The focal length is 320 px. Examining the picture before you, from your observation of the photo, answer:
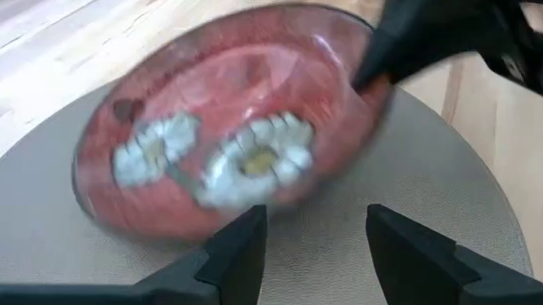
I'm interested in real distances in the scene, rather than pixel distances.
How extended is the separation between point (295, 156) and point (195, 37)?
150mm

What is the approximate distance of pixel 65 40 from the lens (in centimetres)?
37.4

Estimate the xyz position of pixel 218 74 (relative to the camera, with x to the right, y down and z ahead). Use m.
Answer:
(-0.039, -0.057, 0.242)

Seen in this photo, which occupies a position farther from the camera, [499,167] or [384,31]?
[499,167]

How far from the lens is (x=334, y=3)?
1.343ft

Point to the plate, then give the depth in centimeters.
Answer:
[236, 122], 20.3 centimeters

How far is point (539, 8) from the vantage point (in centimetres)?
38.6

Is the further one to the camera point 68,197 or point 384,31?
point 68,197

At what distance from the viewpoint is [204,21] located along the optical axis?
388 millimetres

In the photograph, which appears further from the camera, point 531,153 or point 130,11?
point 130,11

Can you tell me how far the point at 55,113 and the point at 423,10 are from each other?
30.2cm

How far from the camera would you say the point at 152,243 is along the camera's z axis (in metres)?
0.21

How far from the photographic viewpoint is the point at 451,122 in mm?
268

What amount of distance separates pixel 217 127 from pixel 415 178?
0.483 feet

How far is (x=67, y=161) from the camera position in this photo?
0.26 m

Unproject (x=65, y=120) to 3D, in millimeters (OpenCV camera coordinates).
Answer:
(-179, -28, 289)

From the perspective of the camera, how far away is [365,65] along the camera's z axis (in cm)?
18.4

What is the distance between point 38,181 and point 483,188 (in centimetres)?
32.8
